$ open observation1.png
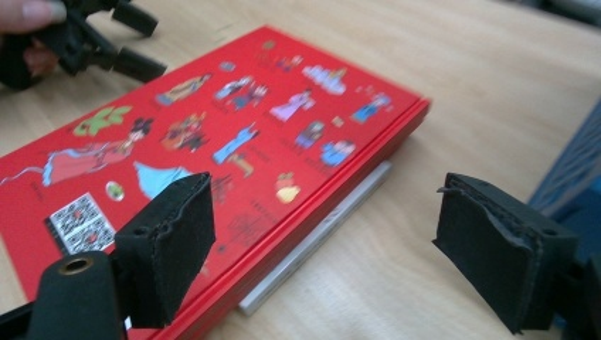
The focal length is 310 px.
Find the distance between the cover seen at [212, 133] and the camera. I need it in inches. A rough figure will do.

8 inches

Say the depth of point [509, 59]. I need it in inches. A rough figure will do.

12 inches

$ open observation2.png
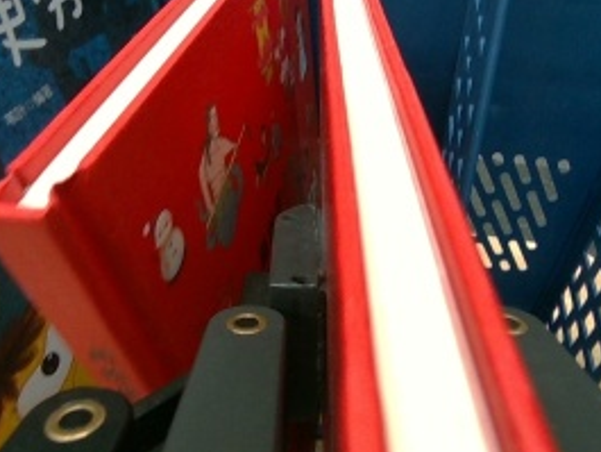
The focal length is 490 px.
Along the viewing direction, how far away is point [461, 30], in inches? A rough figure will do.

8 inches

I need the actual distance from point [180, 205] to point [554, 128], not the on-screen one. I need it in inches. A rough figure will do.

8 inches

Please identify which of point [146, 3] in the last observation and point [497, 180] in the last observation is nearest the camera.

point [146, 3] in the last observation

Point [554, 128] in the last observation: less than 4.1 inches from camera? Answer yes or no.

no

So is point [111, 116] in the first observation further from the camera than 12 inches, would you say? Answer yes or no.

no

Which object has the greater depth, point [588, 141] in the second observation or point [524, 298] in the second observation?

point [524, 298] in the second observation

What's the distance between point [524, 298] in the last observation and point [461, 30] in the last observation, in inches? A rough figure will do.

7 inches

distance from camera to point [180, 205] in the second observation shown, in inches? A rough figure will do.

3 inches

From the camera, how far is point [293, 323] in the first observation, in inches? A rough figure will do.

6 inches

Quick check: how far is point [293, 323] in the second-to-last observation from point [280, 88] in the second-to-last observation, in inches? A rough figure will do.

6 inches

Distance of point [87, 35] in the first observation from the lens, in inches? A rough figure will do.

10 inches

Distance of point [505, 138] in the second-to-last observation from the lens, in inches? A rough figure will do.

9 inches

